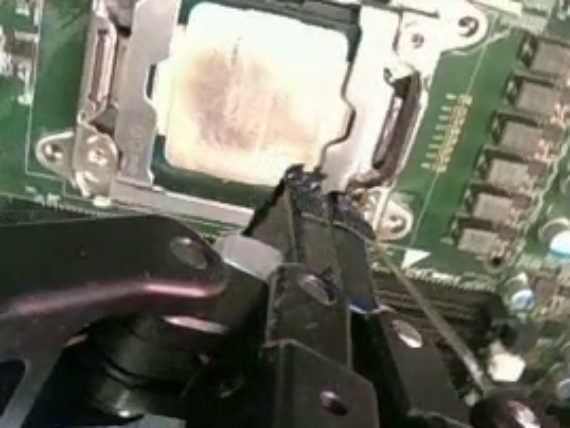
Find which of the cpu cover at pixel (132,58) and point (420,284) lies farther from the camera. point (420,284)
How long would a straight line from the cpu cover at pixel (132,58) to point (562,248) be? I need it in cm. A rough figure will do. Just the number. 12
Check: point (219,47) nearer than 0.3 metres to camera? Yep
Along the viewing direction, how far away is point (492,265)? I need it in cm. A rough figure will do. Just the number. 24
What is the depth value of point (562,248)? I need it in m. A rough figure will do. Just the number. 0.23
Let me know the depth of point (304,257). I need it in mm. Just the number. 135
